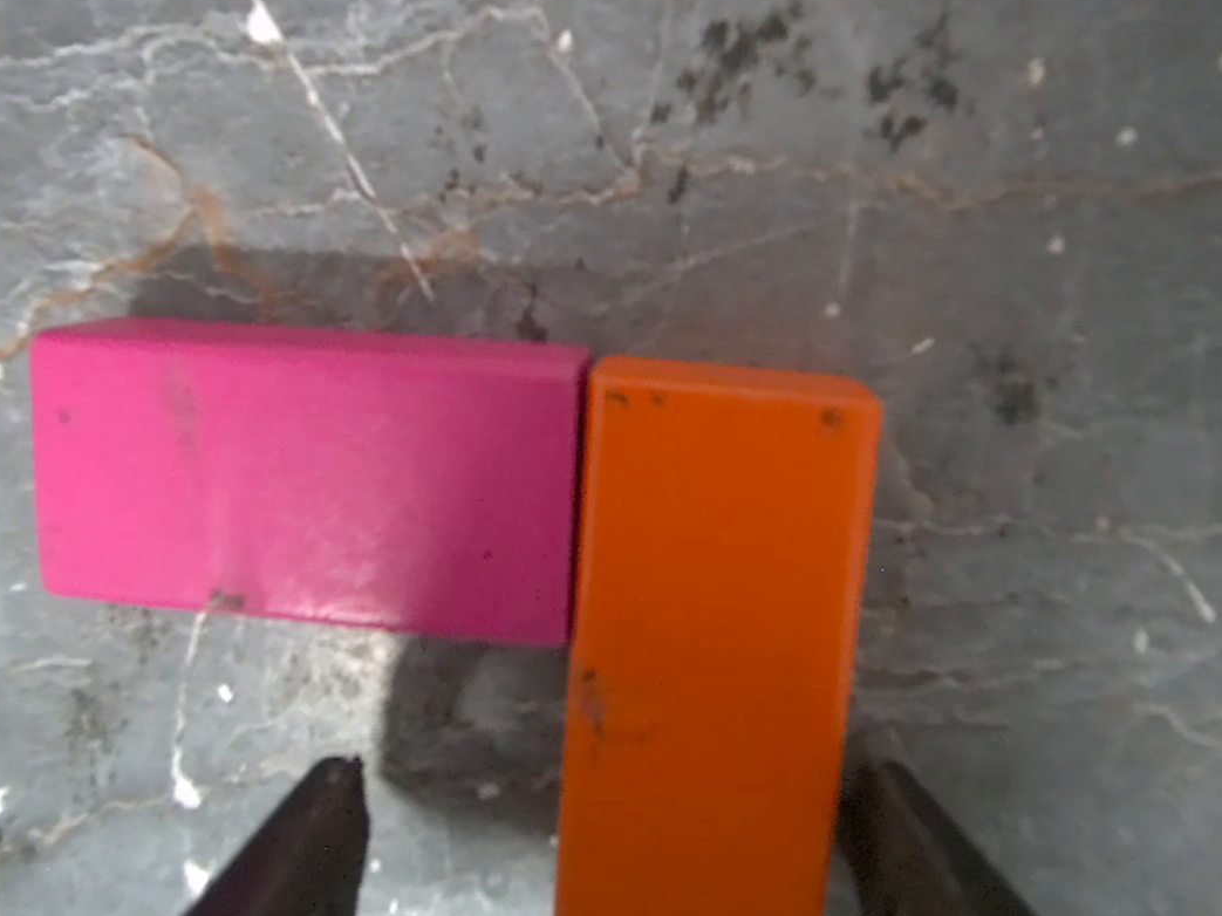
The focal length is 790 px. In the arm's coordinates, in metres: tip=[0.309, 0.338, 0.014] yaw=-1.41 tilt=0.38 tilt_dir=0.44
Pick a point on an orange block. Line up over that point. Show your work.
Orange block: pixel (728, 457)
Going straight down, the gripper lands at: (626, 799)
Error right in the picture ≈ 0.011 m
Error up in the picture ≈ 0.042 m
Picture right, in the arm's axes = (cos(yaw), sin(yaw)) = (cos(-1.41), sin(-1.41)) = (0.160, -0.987)
Picture up, in the arm's axes = (-sin(yaw), cos(yaw)) = (0.987, 0.160)
Move = error right × picture right + error up × picture up = 0.011 × (0.160, -0.987) + 0.042 × (0.987, 0.160) = (0.043, -0.004) m
Goal = tip + move = (0.309, 0.338) + (0.043, -0.004) = (0.352, 0.334) m
Distance to move = √(0.043² + (-0.004)²) = 0.043 m
Lined up to begin with (within 0.02 m)? 0.043 ≥ 0.02, so no
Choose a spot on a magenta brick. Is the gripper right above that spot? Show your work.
Magenta brick: pixel (267, 472)
Going straight down, the gripper lands at: (626, 799)
Error right in the picture ≈ -0.037 m
Error up in the picture ≈ 0.039 m
Picture right, in the arm's axes = (cos(yaw), sin(yaw)) = (cos(-1.41), sin(-1.41)) = (0.160, -0.987)
Picture up, in the arm's axes = (-sin(yaw), cos(yaw)) = (0.987, 0.160)
Move = error right × picture right + error up × picture up = -0.037 × (0.160, -0.987) + 0.039 × (0.987, 0.160) = (0.033, 0.043) m
Goal = tip + move = (0.309, 0.338) + (0.033, 0.043) = (0.342, 0.381) m
Distance to move = √(0.033² + 0.043²) = 0.054 m
Lined up (within 0.02 m)? 0.054 ≥ 0.02, so no
